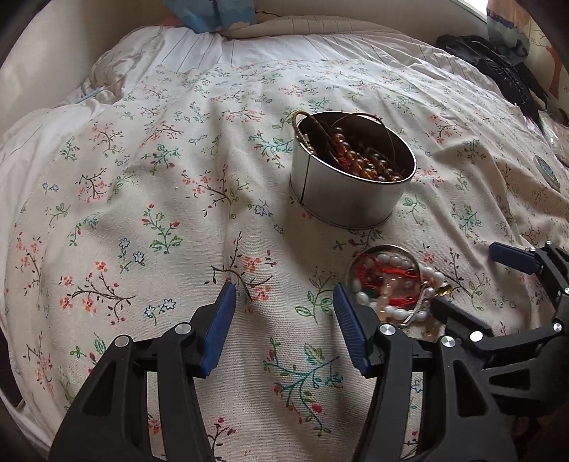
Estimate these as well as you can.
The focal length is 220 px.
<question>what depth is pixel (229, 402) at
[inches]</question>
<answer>Around 3.6 inches.</answer>
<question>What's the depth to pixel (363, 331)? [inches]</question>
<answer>Around 3.0 inches.</answer>
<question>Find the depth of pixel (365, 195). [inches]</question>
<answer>Around 5.3 inches.</answer>
